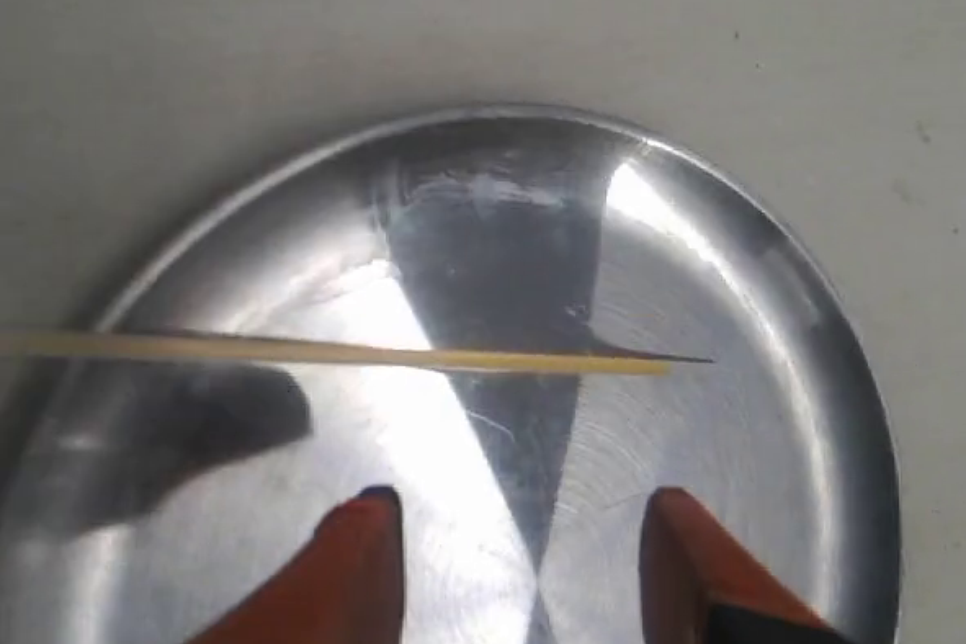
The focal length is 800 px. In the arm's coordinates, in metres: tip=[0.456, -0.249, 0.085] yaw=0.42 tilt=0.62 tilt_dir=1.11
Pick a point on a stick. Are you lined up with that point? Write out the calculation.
Stick: at (358, 355)
Spot straight below the gripper: (361, 470)
Offset right in the picture ≈ -0.001 m
Offset up in the picture ≈ 0.028 m
Picture right, in the arm's axes = (cos(yaw), sin(yaw)) = (cos(0.42), sin(0.42)) = (0.913, 0.408)
Picture up, in the arm's axes = (-sin(yaw), cos(yaw)) = (-0.408, 0.913)
Move = offset right × picture right + offset up × picture up = -0.001 × (0.913, 0.408) + 0.028 × (-0.408, 0.913) = (-0.012, 0.025) m
Target = tip + move = (0.456, -0.249) + (-0.012, 0.025) = (0.444, -0.224) m
Length of the move = √((-0.012)² + 0.025²) = 0.028 m
Lined up (within 0.02 m)? 0.028 ≥ 0.02, so no
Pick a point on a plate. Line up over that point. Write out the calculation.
Plate: at (769, 348)
Spot straight below the gripper: (361, 470)
Offset right in the picture ≈ 0.128 m
Offset up in the picture ≈ 0.028 m
Picture right, in the arm's axes = (cos(yaw), sin(yaw)) = (cos(0.42), sin(0.42)) = (0.913, 0.408)
Picture up, in the arm's axes = (-sin(yaw), cos(yaw)) = (-0.408, 0.913)
Move = offset right × picture right + offset up × picture up = 0.128 × (0.913, 0.408) + 0.028 × (-0.408, 0.913) = (0.105, 0.078) m
Target = tip + move = (0.456, -0.249) + (0.105, 0.078) = (0.561, -0.171) m
Length of the move = √(0.105² + 0.078²) = 0.131 m
Lined up before moving (within 0.02 m)? 0.131 ≥ 0.02, so no
